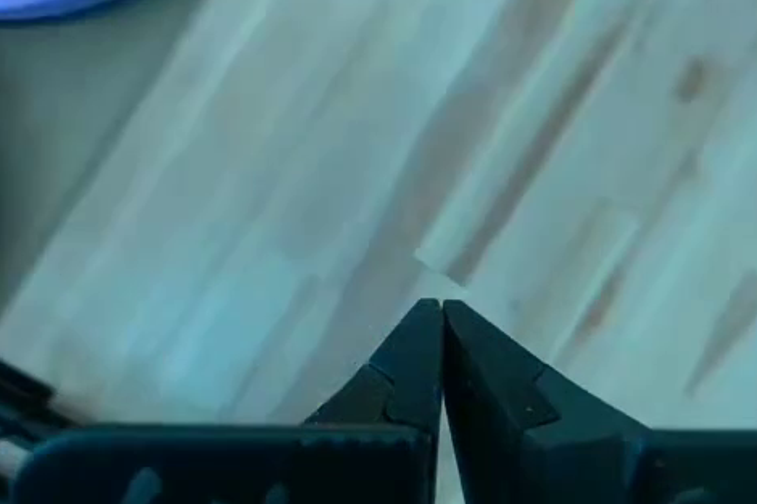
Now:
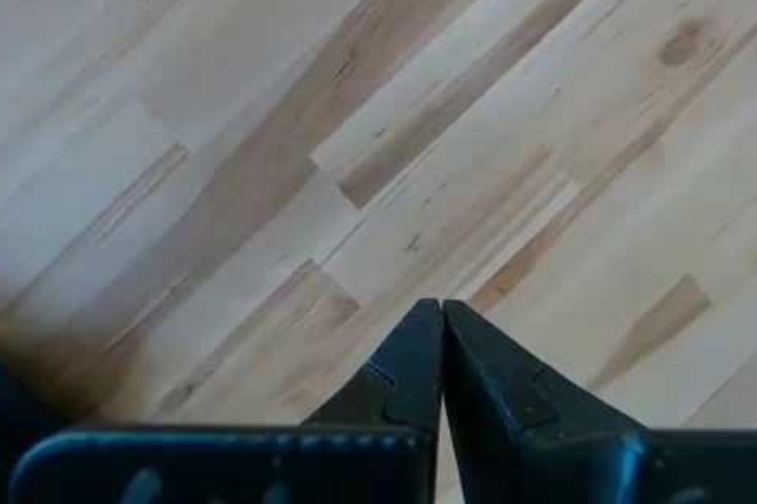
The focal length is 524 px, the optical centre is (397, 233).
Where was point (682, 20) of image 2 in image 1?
[687, 59]
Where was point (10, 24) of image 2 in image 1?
[167, 217]
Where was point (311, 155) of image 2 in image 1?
[415, 254]
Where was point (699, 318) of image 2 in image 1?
out of view
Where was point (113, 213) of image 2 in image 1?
[274, 341]
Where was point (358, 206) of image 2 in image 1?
[463, 285]
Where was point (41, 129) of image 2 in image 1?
[206, 291]
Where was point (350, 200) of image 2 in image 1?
[455, 281]
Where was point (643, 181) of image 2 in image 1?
[691, 200]
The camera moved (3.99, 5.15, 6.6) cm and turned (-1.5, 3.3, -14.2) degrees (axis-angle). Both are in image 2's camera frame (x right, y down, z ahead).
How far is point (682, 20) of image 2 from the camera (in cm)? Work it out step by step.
In image 1: (687, 59)
Lens distortion: small
Without the rotation = (687, 59) rotated by (1.5, -3.3, 14.2) degrees = (685, 121)
Shift in y = 121 - 20 = 101 px
Pixels from centre = 121 - 233 = -112 px
Depth = (focal length · move down - pixels from centre · move ahead) / shift = (524 · 5.15 - (-112) · 6.6) / 101 = (2698.6 - (-739.2)) / 101 = 3437.8 / 101 = 34.0 cm
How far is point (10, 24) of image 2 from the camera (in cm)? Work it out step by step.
In image 1: (167, 217)
Lens distortion: small
Without the rotation = (167, 217) rotated by (1.5, -3.3, 14.2) degrees = (143, 141)
Shift in x = 143 - 10 = 133 px
Pixels from centre = 143 - 397 = -254 px
Depth = (focal length · move right - pixels from centre · move ahead) / shift = (524 · 3.99 - (-254) · 6.6) / 133 = (2090.76 - (-1676.4)) / 133 = 3767.16 / 133 = 28.3 cm
